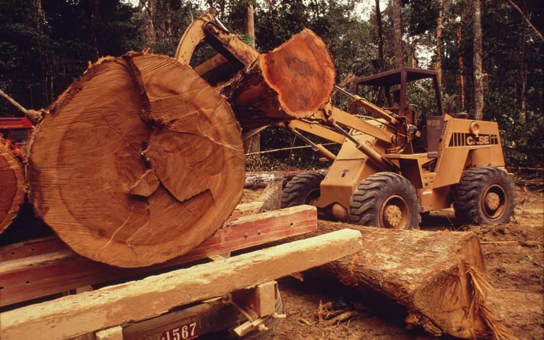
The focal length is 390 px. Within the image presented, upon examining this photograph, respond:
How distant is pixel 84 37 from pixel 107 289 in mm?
15326

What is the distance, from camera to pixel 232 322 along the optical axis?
95.7 inches

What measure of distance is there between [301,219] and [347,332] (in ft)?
3.82

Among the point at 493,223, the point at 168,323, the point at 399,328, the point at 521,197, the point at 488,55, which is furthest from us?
the point at 488,55

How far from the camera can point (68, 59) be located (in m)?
13.9

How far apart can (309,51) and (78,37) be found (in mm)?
14788

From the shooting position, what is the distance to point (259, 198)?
4.81 metres

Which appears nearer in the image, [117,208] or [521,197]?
[117,208]

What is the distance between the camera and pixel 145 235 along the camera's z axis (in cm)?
206

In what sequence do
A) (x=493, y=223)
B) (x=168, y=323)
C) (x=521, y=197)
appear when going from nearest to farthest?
(x=168, y=323)
(x=493, y=223)
(x=521, y=197)

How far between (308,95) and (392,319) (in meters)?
2.13

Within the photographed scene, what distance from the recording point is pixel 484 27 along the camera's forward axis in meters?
16.6

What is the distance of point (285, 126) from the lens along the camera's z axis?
462 cm

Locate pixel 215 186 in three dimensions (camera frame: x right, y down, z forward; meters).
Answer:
(-0.33, 0.10, 2.24)

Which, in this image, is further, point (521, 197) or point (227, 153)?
point (521, 197)

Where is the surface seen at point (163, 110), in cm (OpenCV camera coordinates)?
(-56, -31, 202)

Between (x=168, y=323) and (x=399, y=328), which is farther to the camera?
(x=399, y=328)

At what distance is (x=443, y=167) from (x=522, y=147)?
7919 millimetres

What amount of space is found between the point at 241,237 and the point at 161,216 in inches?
25.9

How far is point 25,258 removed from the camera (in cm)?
209

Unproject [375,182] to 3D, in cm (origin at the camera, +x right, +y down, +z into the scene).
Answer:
(134, 16, 505)

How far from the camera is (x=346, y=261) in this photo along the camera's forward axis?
3.31 m

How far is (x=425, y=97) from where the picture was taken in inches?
598
